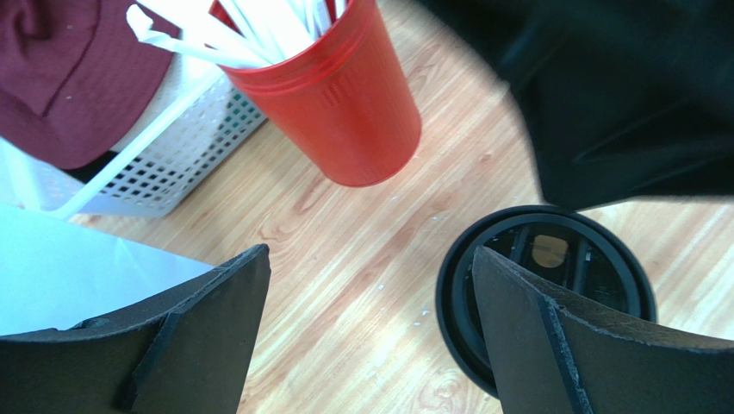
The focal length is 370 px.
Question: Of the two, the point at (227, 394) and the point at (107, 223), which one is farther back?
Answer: the point at (107, 223)

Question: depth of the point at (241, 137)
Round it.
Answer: 38 cm

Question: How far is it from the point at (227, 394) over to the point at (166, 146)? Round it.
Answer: 27 cm

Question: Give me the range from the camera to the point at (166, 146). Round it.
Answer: 32 cm

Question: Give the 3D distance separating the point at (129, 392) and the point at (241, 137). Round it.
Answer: 35 cm

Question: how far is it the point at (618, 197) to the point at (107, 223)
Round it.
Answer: 50 cm

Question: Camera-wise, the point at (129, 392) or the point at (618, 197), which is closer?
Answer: the point at (129, 392)

